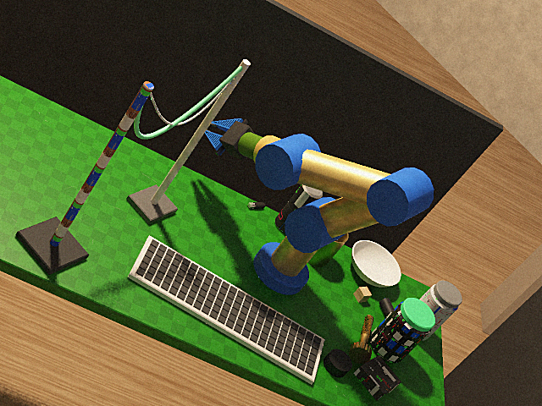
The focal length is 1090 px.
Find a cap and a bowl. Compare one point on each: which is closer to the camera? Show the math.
Cap: at (337, 363), depth ≈ 227.8 cm
Bowl: at (375, 264), depth ≈ 260.8 cm
Compare the depths: 227.8 < 260.8
Closer: cap
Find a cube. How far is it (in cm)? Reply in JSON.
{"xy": [362, 294], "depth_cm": 247.7}
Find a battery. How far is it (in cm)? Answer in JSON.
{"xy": [386, 306], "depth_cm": 249.6}
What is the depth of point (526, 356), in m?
2.574
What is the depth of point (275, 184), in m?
2.203
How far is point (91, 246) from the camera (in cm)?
217.6
